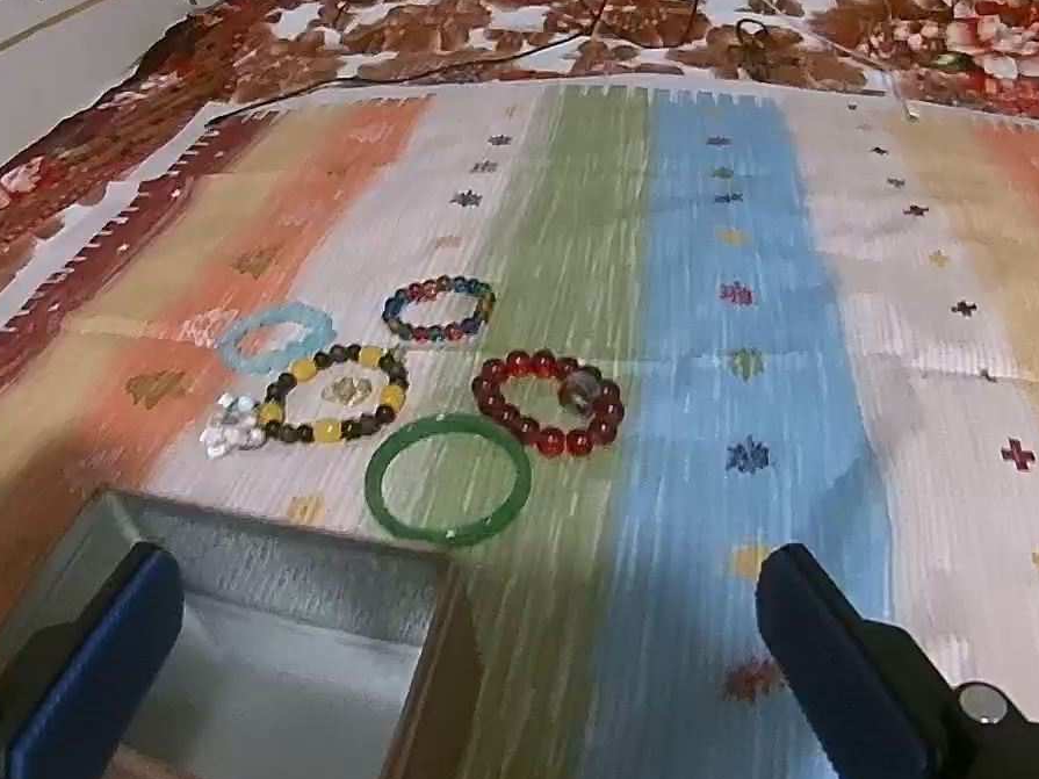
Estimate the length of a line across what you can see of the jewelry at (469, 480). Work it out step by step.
Physical size ≈ 7.5 cm
Edges: (365, 480), (531, 480)
Apparent size = 531 - 365 = 166 px
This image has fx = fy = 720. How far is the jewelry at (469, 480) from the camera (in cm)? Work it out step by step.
Depth = focal length · physical size / apparent size = 720 · 7.5 / 166 = 32.5 cm
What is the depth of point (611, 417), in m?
0.332
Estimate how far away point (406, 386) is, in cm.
37.1
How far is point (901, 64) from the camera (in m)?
0.685
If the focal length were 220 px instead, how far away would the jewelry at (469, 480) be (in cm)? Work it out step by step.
Depth = focal length · physical size / apparent size = 220 · 7.5 / 166 = 9.9 cm
